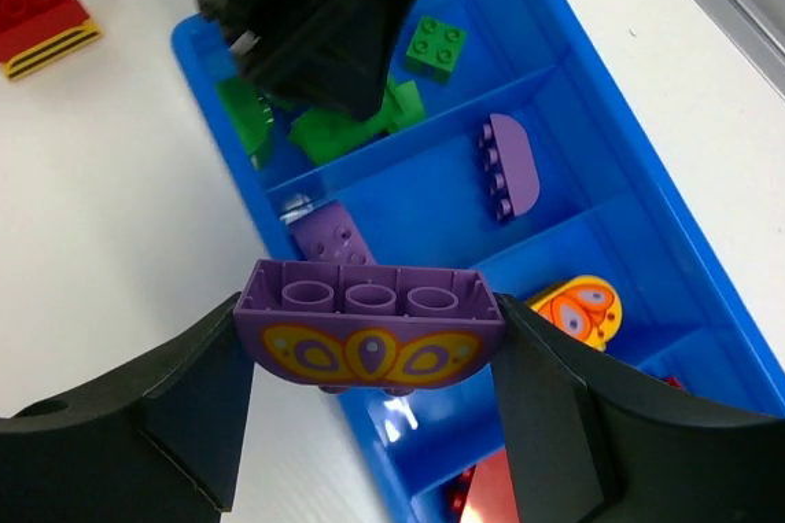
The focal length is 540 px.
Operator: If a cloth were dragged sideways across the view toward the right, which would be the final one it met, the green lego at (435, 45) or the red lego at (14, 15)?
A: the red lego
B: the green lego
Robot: B
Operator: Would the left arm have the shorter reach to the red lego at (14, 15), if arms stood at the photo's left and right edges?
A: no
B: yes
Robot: B
